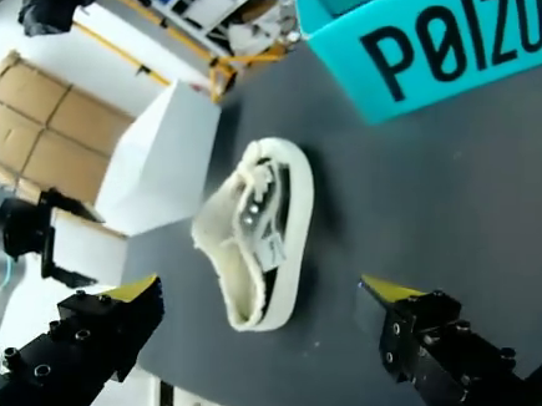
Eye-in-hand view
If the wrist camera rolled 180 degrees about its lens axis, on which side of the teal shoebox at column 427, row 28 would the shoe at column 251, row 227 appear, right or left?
Right

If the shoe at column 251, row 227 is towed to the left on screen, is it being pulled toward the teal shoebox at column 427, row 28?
No

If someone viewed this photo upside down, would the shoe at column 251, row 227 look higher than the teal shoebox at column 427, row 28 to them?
Yes

